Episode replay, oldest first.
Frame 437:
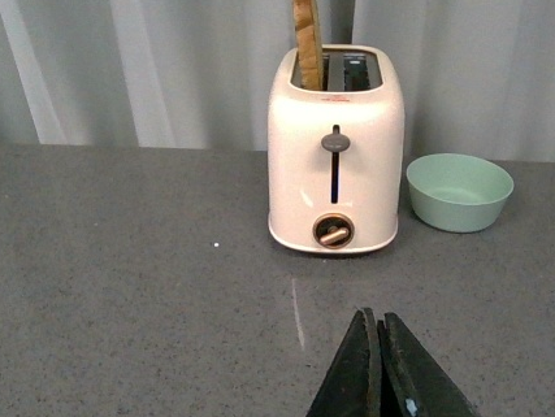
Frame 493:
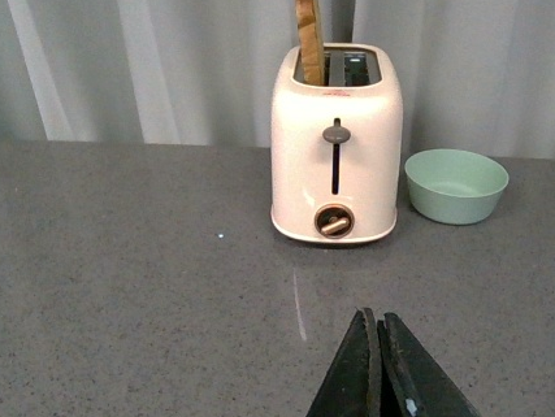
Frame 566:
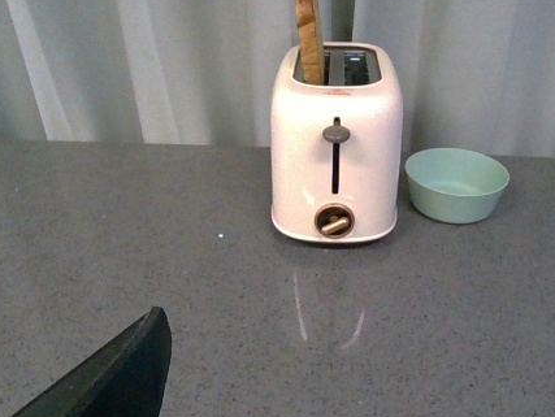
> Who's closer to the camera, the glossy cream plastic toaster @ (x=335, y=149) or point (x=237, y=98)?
glossy cream plastic toaster @ (x=335, y=149)
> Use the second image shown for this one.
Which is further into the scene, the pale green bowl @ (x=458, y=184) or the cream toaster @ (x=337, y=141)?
pale green bowl
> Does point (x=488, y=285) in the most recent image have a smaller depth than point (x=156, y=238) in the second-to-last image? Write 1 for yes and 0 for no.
1
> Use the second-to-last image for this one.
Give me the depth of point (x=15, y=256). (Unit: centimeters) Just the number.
55.8
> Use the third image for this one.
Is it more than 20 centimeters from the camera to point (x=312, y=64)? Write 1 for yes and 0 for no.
1
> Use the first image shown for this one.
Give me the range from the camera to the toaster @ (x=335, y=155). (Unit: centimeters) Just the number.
44.8
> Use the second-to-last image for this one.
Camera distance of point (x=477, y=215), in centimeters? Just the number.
56.6
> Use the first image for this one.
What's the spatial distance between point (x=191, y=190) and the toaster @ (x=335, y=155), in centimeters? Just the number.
27.3
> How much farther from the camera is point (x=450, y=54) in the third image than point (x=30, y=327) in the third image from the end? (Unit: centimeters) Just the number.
20.2
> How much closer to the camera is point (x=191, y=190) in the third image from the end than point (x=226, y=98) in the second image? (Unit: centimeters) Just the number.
10.2
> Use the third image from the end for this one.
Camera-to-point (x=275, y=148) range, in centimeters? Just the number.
47.5
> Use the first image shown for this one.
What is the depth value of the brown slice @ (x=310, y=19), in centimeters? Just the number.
47.9
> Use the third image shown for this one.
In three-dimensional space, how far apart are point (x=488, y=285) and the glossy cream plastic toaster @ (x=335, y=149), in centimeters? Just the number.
19.7
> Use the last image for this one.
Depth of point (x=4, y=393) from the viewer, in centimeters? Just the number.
40.0
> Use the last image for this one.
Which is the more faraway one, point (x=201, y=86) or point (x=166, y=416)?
point (x=201, y=86)
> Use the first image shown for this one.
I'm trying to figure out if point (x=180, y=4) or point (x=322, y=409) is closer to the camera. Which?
point (x=322, y=409)
